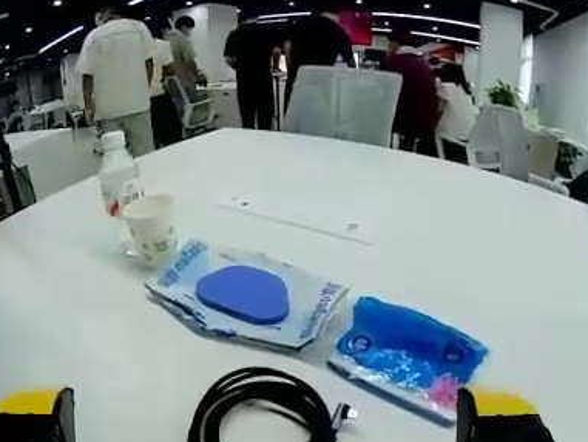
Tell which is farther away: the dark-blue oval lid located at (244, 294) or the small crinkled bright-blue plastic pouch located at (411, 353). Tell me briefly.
The dark-blue oval lid is the more distant one.
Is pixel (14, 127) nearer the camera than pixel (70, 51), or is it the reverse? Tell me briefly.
Pixel (14, 127).
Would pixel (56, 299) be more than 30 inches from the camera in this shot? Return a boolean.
False
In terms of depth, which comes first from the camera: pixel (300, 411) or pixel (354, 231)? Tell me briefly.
Pixel (300, 411) is nearer.
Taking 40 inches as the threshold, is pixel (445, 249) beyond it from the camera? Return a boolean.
False
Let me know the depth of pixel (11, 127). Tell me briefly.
I'd estimate 141.2 inches.
